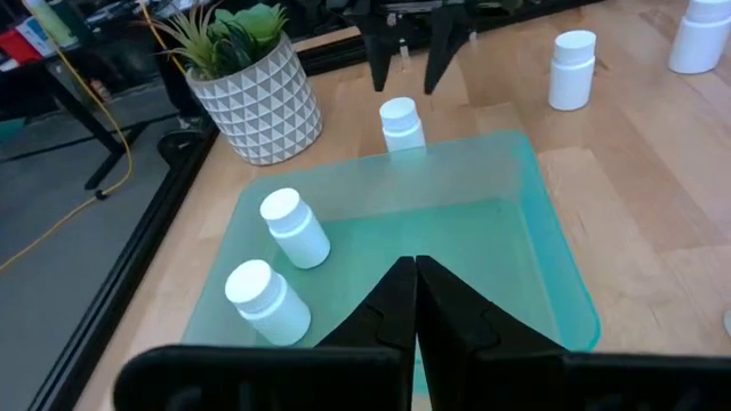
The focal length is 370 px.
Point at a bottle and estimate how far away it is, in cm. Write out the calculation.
Location: (572, 63)
Opposite edges: (570, 109), (574, 31)
Size in pixels = sqrt((574 - 570)**2 + (109 - 31)**2) = 78 px
Real size ~ 7.6 cm
Distance from the camera = focal length * real size / size in pixels = 370 * 7.6 / 78 = 36.1 cm
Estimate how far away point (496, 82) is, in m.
0.47
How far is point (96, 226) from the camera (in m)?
2.03
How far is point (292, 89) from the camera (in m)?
0.44
